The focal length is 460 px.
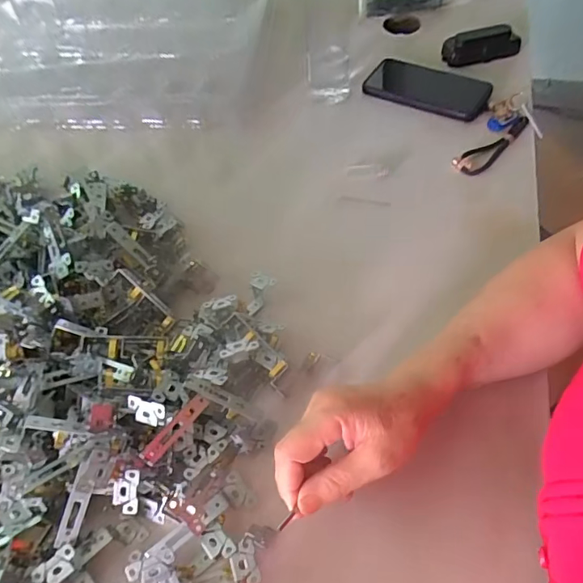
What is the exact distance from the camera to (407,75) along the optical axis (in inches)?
28.84

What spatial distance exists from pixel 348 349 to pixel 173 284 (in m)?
0.202

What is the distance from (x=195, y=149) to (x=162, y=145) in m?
0.044

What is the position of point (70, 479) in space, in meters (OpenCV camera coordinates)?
(-0.173, 0.150, 0.353)

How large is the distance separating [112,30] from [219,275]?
0.346 m

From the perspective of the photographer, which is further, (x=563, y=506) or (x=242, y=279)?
(x=242, y=279)

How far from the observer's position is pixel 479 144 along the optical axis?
2.083 ft

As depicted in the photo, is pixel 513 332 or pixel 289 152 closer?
pixel 513 332

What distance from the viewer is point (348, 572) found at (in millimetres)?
330

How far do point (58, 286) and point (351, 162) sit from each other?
372 millimetres

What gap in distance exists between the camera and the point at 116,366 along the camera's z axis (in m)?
0.397

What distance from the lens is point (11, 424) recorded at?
0.352 meters

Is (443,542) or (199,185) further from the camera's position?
(199,185)

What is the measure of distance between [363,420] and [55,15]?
62.3cm

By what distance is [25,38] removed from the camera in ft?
2.192

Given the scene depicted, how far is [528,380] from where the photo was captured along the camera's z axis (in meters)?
0.399

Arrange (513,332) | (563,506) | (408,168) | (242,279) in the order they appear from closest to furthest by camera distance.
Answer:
(563,506), (513,332), (242,279), (408,168)

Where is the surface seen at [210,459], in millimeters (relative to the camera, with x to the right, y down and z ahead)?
(-67, 141, 368)

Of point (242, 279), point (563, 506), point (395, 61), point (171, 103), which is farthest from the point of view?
point (395, 61)

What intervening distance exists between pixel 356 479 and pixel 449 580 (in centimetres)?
12.4

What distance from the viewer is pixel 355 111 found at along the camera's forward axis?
2.350 feet

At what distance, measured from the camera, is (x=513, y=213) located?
56.8 centimetres

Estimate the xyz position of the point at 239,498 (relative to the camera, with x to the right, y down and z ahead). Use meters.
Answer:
(-0.042, 0.170, 0.353)
